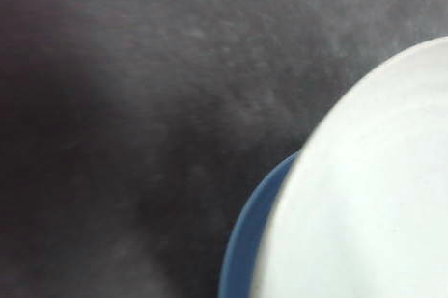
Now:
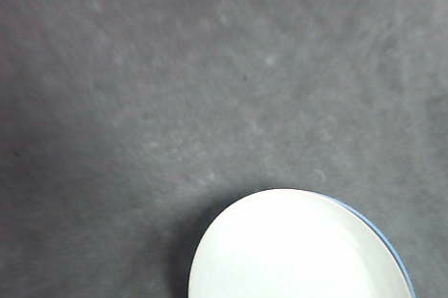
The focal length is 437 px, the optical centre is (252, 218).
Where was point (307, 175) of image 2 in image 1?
hidden
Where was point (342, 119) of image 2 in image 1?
hidden
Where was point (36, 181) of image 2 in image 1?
[9, 44]
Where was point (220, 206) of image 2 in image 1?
[275, 147]
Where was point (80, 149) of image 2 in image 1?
[87, 12]
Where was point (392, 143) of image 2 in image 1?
out of view
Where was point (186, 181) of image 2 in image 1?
[235, 99]
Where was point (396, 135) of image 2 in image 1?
out of view
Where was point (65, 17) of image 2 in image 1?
out of view
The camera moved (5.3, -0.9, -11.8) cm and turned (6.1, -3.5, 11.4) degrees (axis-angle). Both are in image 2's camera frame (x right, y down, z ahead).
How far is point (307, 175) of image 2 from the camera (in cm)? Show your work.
Same point in image 1: hidden, so can't triangulate
Estimated depth ≈ 43.1 cm
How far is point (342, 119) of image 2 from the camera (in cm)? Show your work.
Same point in image 1: hidden, so can't triangulate
Estimated depth ≈ 47.1 cm
